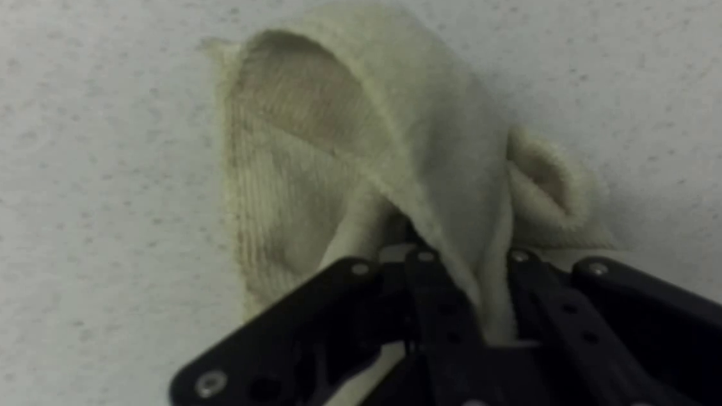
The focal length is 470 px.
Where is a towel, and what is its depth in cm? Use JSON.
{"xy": [369, 88], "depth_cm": 12.6}
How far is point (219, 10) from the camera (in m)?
0.154
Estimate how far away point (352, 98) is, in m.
0.143
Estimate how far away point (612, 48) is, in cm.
17.0
